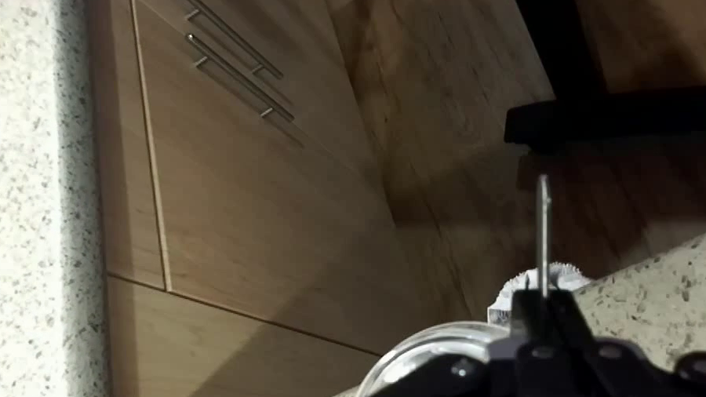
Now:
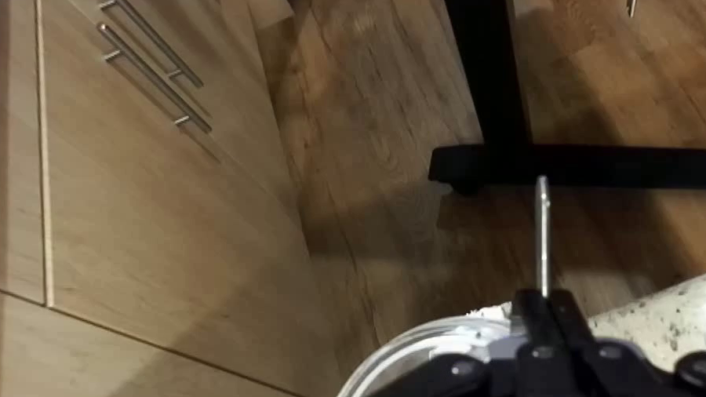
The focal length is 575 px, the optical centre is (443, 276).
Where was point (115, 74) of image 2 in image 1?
[205, 78]
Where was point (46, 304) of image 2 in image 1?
[166, 288]
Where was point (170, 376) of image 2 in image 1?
[273, 345]
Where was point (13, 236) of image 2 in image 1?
[135, 234]
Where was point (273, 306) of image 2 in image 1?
[362, 277]
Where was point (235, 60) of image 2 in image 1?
[312, 45]
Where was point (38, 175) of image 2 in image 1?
[149, 179]
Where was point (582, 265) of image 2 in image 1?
[670, 215]
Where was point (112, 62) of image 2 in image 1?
[202, 67]
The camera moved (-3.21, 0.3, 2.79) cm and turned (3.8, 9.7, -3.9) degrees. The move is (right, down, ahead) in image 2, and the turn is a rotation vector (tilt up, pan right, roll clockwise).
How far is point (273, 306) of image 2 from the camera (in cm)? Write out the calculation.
In image 1: (362, 277)
Lens distortion: small
Without the rotation = (362, 277) rotated by (-3.8, -9.7, 3.9) degrees = (258, 307)
Disparity in x = 258 - 273 = -15 px
Pixels from centre = 258 - 443 = -185 px
Depth = (focal length · move right - pixels from centre · move ahead) / disparity = (575 · (-3.21) - (-185) · 2.79) / (-15) = (-1845.75 - (-516.15)) / (-15) = -1329.6 / (-15) = 88.6 cm
